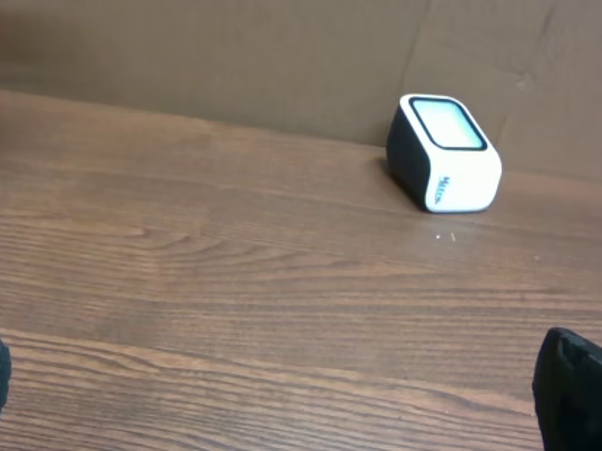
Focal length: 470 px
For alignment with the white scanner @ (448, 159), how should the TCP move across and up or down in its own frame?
Move 190 mm to the right and 109 mm down.
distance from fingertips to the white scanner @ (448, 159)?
That's about 431 mm.
